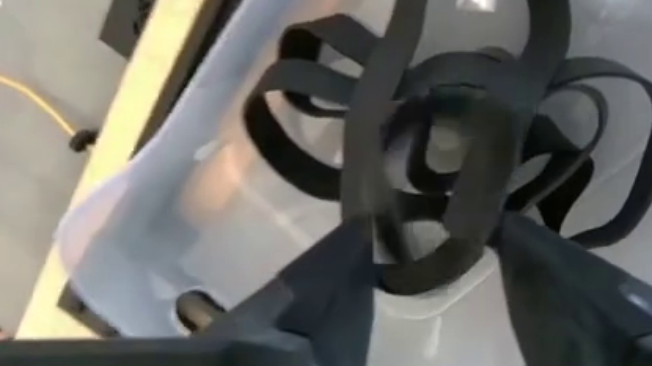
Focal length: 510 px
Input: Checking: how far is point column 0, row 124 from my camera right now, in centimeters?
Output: It's roughly 150.1 cm from the lens.
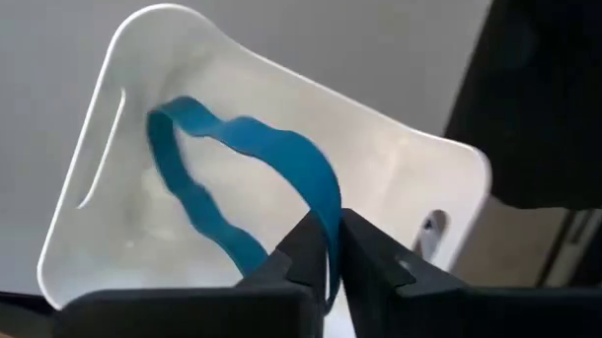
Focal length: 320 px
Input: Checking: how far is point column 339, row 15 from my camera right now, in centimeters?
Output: It's roughly 21.3 cm from the lens.
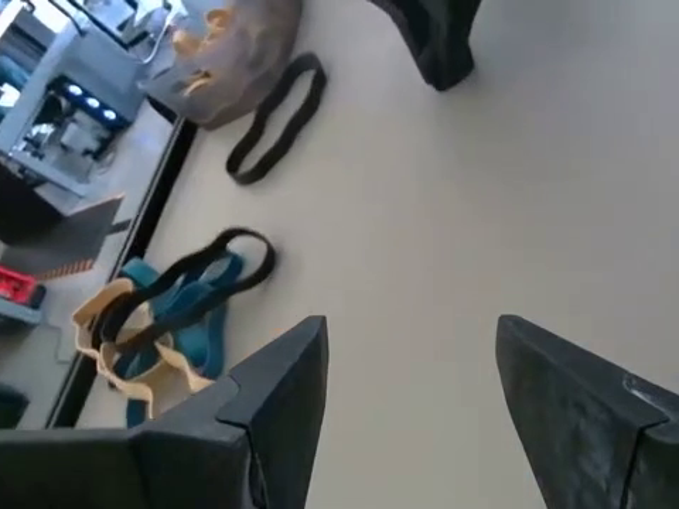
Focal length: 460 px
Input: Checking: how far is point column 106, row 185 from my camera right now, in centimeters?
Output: It's roughly 295.6 cm from the lens.
